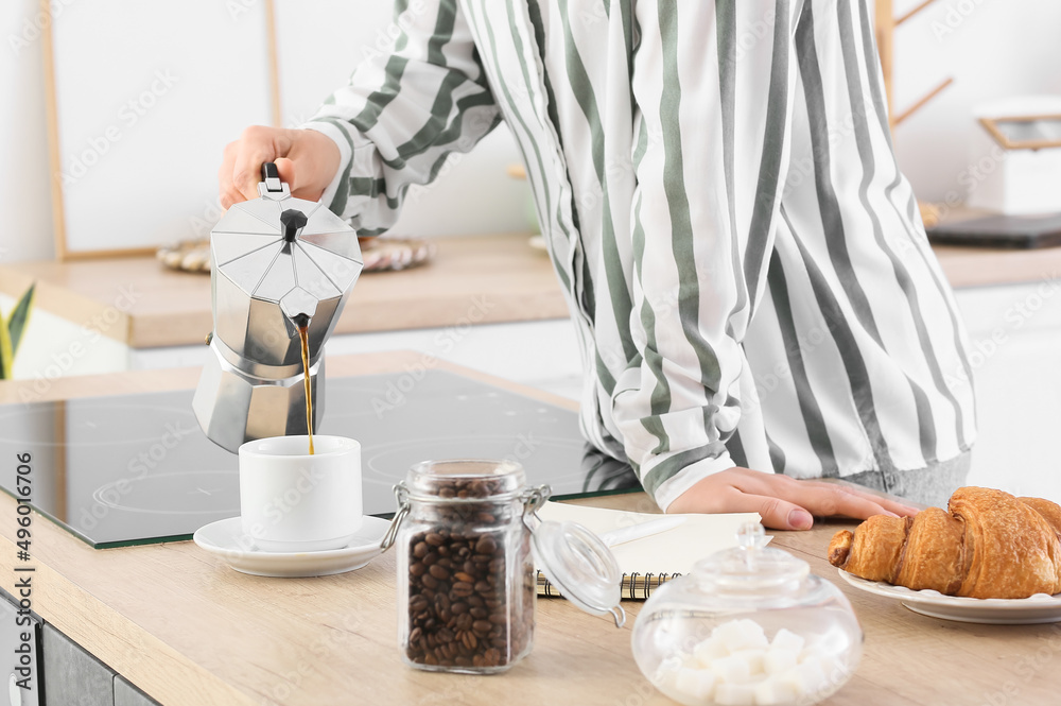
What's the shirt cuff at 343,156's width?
approximately 0.07 m
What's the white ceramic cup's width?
approximately 0.08 m
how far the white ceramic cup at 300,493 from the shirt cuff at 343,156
approximately 0.52 m
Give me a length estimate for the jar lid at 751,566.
approximately 0.07 m
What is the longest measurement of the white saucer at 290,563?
approximately 0.13 m
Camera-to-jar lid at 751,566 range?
approximately 1.08 m
